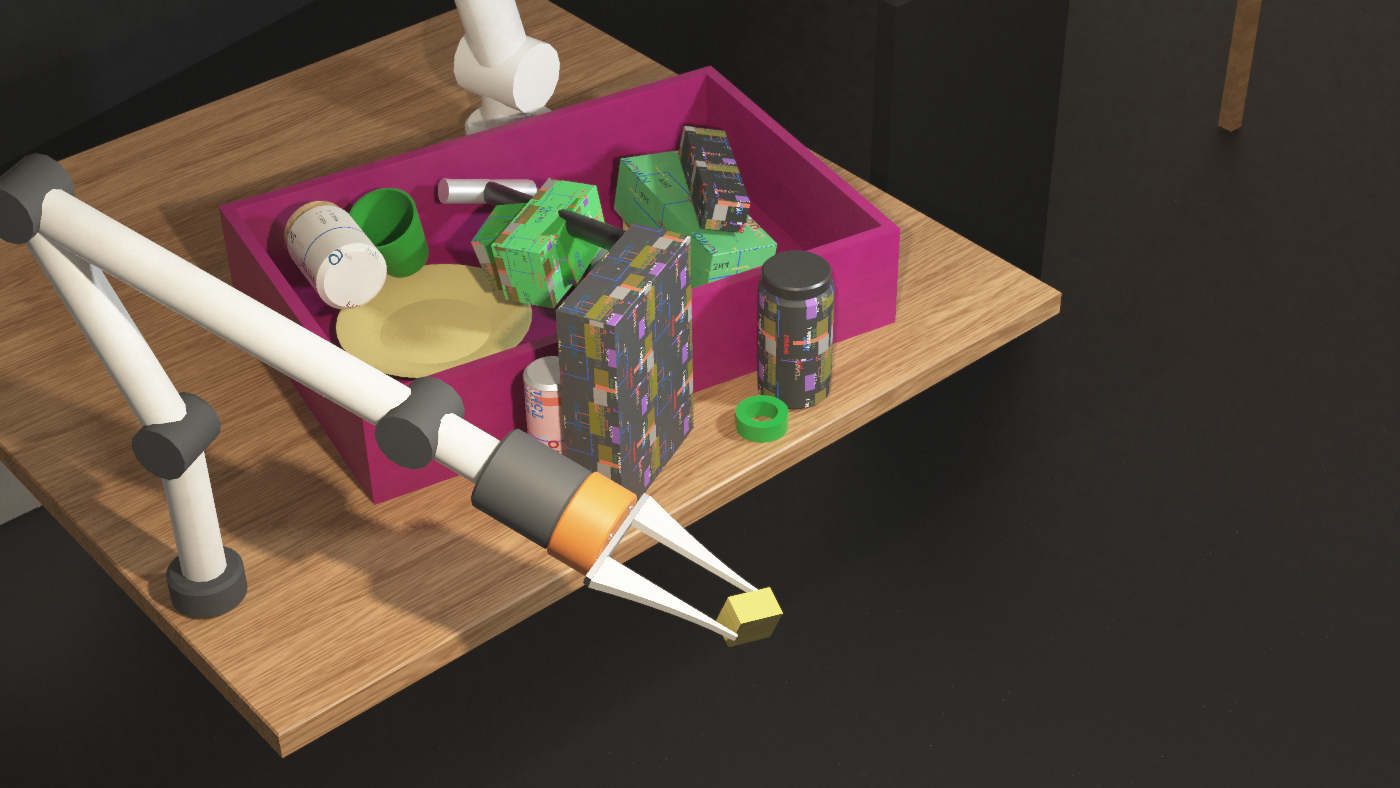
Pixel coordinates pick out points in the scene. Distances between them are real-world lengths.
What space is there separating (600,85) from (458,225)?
37.6 cm

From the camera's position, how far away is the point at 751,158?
7.992 ft

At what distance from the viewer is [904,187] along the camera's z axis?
3.470 m

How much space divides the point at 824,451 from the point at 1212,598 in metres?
0.683

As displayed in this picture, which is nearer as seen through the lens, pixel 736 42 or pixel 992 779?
pixel 992 779

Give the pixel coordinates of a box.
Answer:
[629,358]

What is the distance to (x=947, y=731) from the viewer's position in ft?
10.011

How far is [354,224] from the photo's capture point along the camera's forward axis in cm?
220.6

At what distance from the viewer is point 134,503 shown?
2.060 metres

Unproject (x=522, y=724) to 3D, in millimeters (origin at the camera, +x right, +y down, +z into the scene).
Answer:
(-256, 477, 3072)

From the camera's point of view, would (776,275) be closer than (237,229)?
Yes

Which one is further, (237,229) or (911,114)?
(911,114)

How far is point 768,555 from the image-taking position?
335.3cm

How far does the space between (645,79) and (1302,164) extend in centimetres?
200.6

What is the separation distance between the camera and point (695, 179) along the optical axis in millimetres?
2292

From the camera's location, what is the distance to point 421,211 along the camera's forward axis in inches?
93.54

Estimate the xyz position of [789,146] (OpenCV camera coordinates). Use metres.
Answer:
(0.099, -0.272, 2.343)

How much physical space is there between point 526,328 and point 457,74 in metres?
0.420
